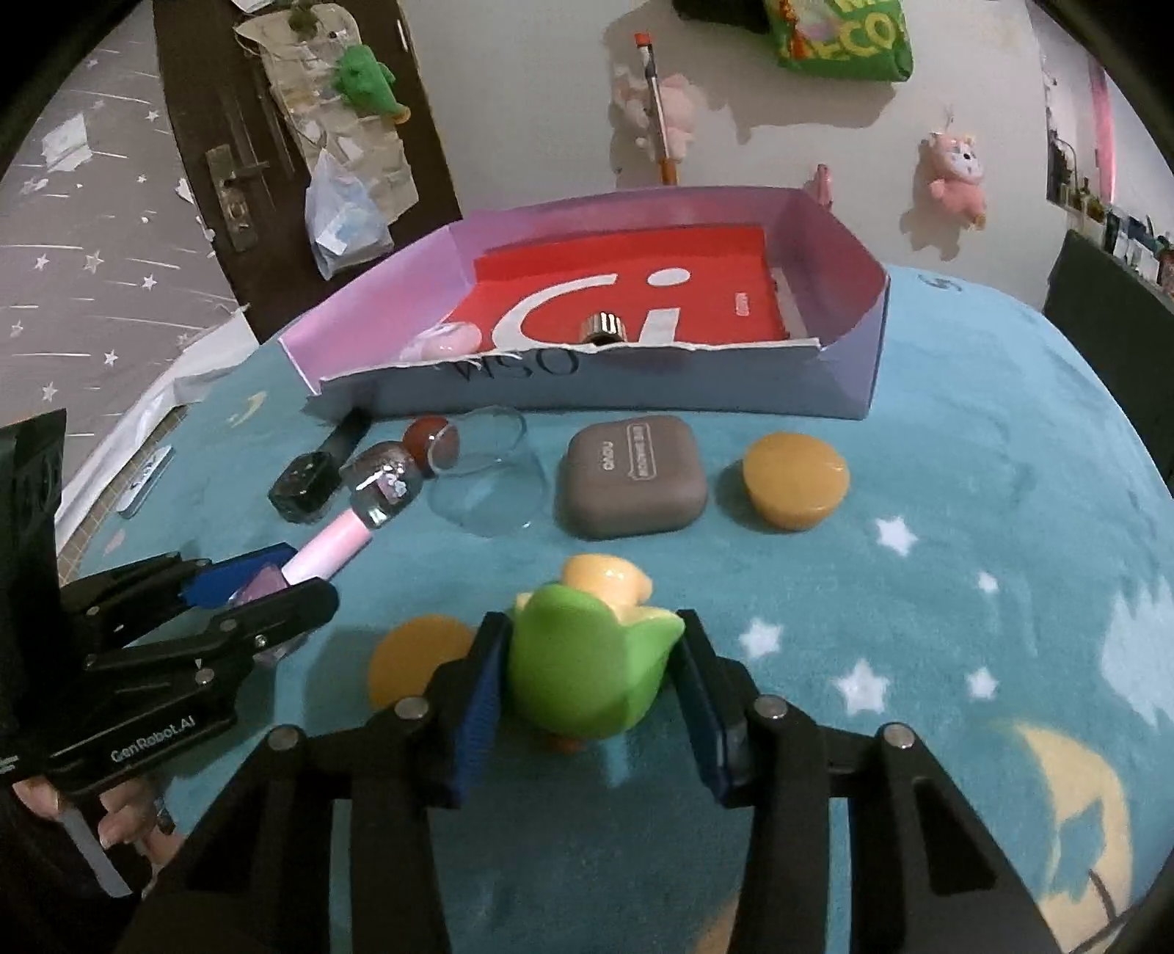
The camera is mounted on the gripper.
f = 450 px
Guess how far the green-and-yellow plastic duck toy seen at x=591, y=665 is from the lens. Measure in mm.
94 mm.
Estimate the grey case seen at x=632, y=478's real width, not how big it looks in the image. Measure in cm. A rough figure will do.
5 cm.
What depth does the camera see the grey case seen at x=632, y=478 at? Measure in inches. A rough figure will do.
6 in.
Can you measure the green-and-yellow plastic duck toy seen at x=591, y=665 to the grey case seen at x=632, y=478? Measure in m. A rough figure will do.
0.07 m.
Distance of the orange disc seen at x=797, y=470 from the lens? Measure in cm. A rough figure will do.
14 cm.
